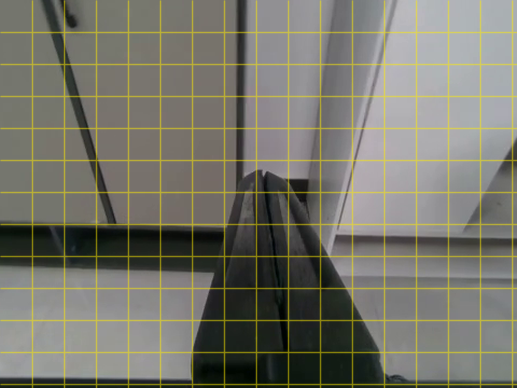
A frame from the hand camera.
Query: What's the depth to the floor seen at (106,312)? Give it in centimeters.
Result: about 76.6 cm
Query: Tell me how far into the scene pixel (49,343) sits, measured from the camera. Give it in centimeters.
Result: about 70.6 cm
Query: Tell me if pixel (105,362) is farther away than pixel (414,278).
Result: no
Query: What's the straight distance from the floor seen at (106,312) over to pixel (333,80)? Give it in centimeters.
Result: about 72.0 cm
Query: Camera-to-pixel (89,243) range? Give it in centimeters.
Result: about 85.4 cm
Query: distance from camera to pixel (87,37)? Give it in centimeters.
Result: about 50.9 cm
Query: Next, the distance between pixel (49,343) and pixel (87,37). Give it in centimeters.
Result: about 61.4 cm
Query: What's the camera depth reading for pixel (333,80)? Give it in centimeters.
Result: about 77.9 cm
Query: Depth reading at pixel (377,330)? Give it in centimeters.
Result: about 78.7 cm
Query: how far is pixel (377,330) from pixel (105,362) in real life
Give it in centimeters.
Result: about 58.2 cm
